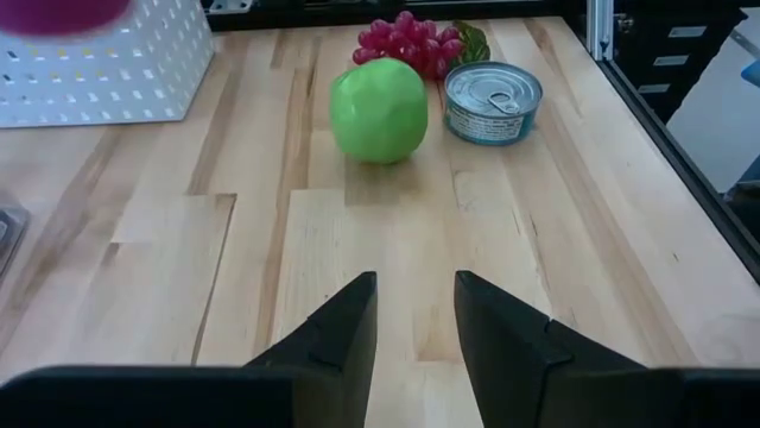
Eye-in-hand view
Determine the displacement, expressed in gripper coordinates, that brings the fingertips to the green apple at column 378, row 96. 1.5 cm to the left, 4.3 cm up and 19.2 cm forward
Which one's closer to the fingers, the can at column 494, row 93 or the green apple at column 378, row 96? The green apple
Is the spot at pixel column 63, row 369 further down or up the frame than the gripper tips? Down
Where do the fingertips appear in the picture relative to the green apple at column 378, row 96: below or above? Below
